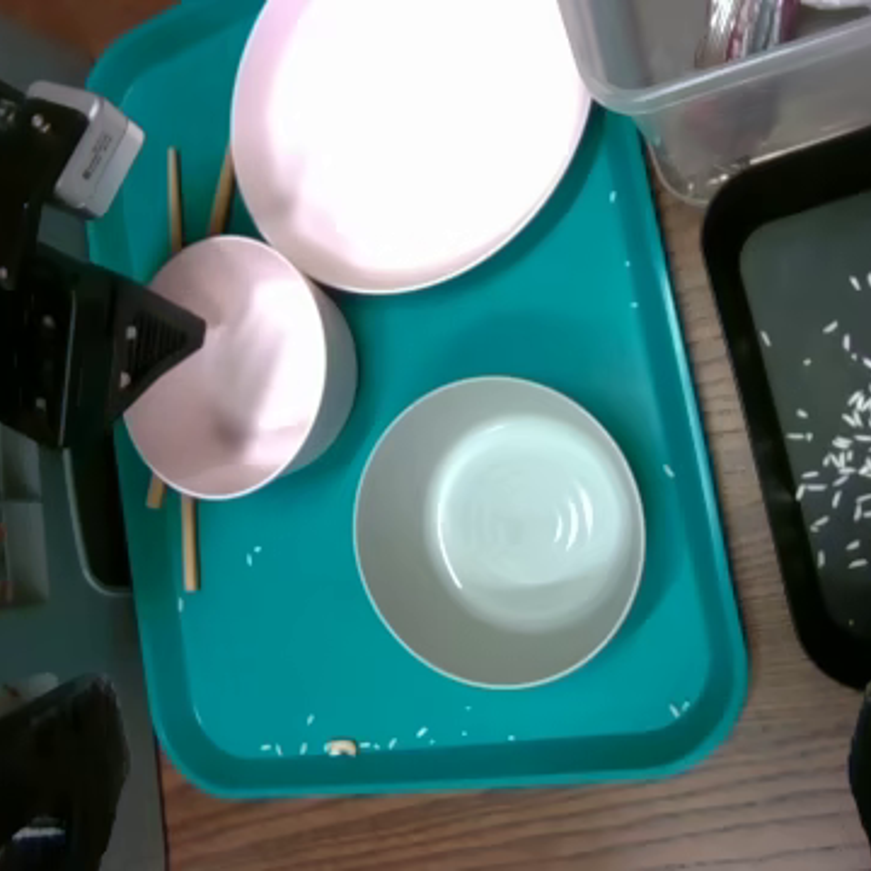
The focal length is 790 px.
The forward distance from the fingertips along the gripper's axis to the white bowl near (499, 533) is 0.224 meters.
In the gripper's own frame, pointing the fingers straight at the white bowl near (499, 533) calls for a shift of 0.005 meters to the right and 0.112 meters down.
